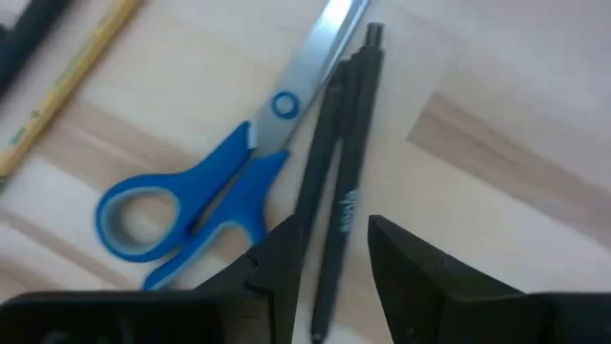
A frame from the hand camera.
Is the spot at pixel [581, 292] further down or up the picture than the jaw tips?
down
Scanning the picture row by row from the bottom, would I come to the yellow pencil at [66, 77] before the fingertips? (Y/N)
N
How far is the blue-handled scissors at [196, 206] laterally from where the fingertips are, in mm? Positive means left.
+59
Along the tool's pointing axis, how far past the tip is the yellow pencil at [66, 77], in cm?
5.5
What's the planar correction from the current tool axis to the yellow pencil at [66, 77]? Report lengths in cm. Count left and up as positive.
(+12.3, +4.8)
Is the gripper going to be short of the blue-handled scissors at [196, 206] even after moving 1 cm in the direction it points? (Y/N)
Y
